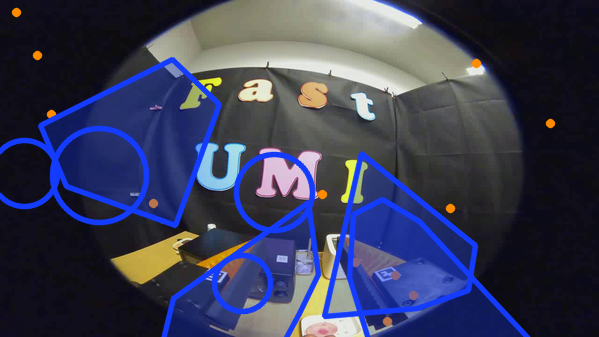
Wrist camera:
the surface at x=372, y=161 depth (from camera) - 94.4 cm.
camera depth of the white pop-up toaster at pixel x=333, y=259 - 44.7 cm.
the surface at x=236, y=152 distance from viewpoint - 80.8 cm.
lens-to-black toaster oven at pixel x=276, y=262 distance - 32.2 cm.
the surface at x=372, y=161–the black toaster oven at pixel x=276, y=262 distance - 89.0 cm.
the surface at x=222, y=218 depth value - 77.9 cm.
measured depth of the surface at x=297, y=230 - 84.3 cm.
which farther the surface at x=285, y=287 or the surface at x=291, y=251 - The surface at x=291, y=251.
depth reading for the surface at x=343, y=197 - 89.8 cm.
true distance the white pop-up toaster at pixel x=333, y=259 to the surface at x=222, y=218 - 66.6 cm.
